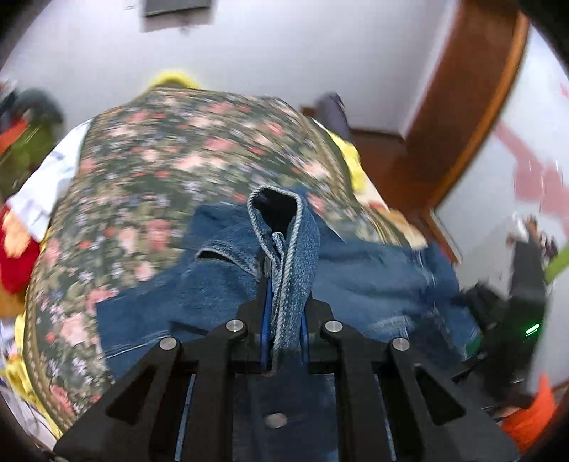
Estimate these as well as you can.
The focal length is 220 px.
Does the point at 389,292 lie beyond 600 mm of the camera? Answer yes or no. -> No
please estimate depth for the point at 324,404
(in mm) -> 168 mm
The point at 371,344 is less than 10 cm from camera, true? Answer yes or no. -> Yes
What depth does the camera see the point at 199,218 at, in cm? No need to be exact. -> 30 cm
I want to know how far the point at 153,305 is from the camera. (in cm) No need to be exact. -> 24 cm
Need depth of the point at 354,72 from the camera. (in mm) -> 1309 mm
